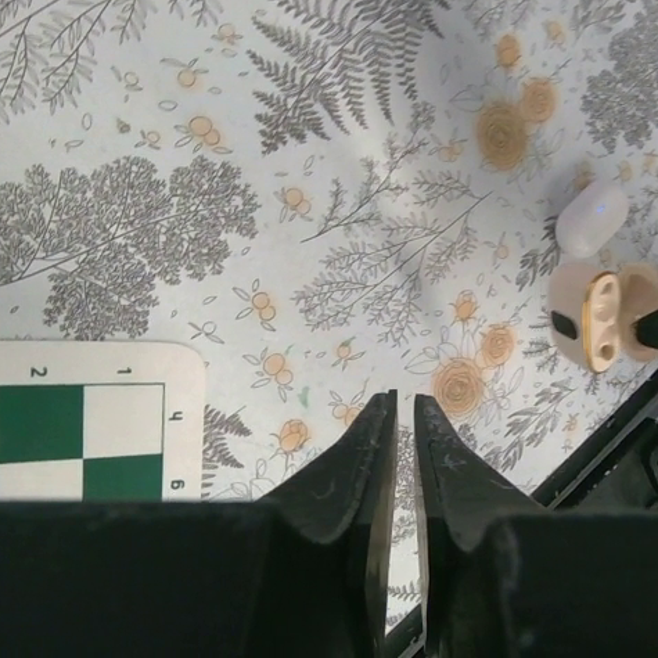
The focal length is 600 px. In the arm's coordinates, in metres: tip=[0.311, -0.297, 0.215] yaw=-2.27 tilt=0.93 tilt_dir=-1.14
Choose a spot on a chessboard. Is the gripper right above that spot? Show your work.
Chessboard: pixel (27, 421)
Where the gripper would land: (222, 346)
Error right in the picture: about -0.092 m
Error up in the picture: about -0.032 m
Picture right, in the arm's axes = (cos(yaw), sin(yaw)) = (cos(-2.27), sin(-2.27)) = (-0.644, -0.765)
Picture up, in the arm's axes = (-sin(yaw), cos(yaw)) = (0.765, -0.644)
Move = error right * picture right + error up * picture up = -0.092 * (-0.644, -0.765) + (-0.032) * (0.765, -0.644) = (0.035, 0.091) m
New position = tip + move = (0.311, -0.297) + (0.035, 0.091) = (0.346, -0.206) m
Length of the move = sqrt(0.035^2 + 0.091^2) = 0.097 m
Lined up (within 0.02 m)? 0.097 >= 0.02, so no
